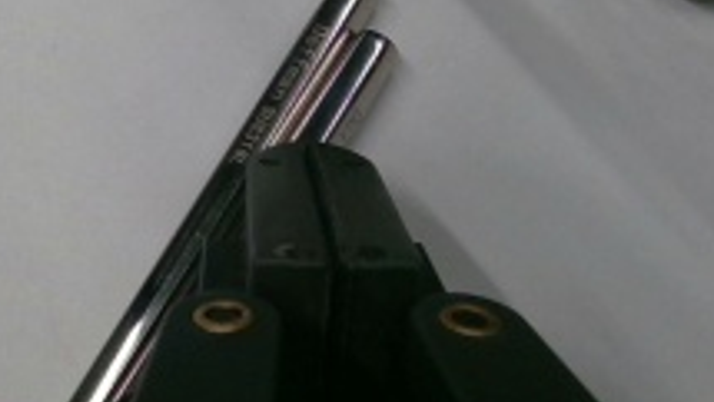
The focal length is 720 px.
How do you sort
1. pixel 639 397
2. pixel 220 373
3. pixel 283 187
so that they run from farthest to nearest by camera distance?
pixel 639 397
pixel 283 187
pixel 220 373

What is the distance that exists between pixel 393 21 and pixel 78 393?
7.8 cm

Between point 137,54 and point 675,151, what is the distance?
8.8 centimetres

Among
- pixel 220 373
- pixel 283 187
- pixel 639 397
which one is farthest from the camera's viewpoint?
pixel 639 397

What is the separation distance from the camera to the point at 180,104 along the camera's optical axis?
11.7 cm

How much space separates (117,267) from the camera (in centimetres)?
10.9

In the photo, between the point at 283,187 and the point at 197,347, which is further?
the point at 283,187

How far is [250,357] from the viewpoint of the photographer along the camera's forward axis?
6.1 centimetres

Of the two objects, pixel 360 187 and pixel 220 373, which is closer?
pixel 220 373

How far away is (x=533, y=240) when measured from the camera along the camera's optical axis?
117 mm

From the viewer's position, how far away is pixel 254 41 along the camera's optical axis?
0.397ft

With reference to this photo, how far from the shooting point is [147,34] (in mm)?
119

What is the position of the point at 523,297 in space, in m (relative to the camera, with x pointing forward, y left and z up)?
(0.114, -0.024, -0.014)

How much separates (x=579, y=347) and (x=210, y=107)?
6.7 cm

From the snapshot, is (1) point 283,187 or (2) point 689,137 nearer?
(1) point 283,187

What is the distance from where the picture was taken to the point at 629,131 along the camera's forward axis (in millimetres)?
123

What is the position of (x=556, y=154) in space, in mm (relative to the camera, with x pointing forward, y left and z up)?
(121, -31, 8)

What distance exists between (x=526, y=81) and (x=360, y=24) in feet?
0.094

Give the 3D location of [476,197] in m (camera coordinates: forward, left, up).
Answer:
(0.117, -0.018, 0.001)

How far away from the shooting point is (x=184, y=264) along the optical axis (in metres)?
0.110

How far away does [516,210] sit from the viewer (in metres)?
0.118

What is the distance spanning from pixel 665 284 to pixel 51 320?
0.092 meters
